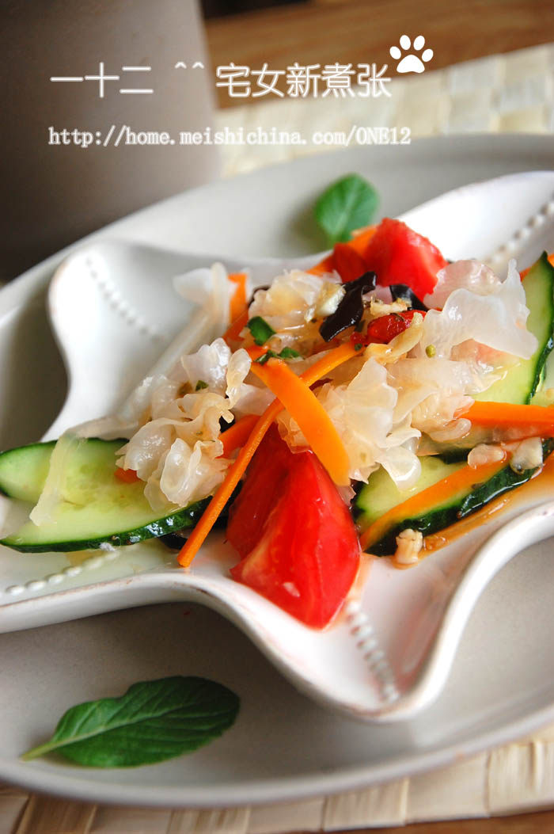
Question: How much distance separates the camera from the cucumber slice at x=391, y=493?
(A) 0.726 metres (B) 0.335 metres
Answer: (B) 0.335 metres

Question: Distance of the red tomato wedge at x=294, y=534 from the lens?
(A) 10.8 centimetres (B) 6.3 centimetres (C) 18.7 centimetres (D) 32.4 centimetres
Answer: (D) 32.4 centimetres

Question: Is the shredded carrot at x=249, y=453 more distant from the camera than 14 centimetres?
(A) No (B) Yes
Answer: (B) Yes

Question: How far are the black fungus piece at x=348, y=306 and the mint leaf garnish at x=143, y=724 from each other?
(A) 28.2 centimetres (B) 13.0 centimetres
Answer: (B) 13.0 centimetres

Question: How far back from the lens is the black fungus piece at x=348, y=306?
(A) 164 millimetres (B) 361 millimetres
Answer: (B) 361 millimetres

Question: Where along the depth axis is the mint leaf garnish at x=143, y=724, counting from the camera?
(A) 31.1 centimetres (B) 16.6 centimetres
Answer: (A) 31.1 centimetres

